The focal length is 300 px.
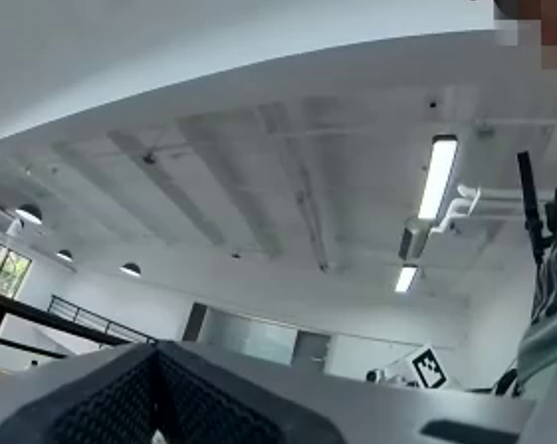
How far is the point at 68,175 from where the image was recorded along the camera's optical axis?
5008mm

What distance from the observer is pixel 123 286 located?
22.481ft

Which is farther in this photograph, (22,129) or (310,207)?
(310,207)

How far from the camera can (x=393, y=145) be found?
3333 mm

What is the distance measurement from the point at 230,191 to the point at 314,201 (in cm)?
124.2

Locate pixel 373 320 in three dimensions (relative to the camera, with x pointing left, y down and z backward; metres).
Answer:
(-1.958, 1.929, -6.323)

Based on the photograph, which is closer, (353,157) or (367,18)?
(367,18)

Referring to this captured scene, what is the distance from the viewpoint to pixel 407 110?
2871 mm

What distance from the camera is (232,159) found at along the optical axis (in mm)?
4176

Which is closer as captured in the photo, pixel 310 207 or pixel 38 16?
pixel 38 16

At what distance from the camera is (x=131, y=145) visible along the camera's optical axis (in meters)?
4.228

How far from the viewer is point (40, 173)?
4.890 m

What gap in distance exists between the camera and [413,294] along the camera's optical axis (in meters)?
6.430

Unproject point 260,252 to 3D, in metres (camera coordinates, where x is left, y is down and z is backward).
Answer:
(0.398, 0.714, -7.169)

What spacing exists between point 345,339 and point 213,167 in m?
4.379

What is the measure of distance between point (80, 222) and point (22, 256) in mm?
1747

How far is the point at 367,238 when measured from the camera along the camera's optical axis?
5.282 m

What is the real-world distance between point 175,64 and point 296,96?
0.622 metres

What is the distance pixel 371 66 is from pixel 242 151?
9.994 feet

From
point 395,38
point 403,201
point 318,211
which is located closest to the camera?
point 395,38

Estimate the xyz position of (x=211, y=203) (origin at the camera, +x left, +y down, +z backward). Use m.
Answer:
(1.218, -0.343, -5.517)

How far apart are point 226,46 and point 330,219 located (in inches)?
154.05

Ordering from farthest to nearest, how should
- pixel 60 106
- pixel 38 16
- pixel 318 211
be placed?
pixel 318 211 → pixel 38 16 → pixel 60 106
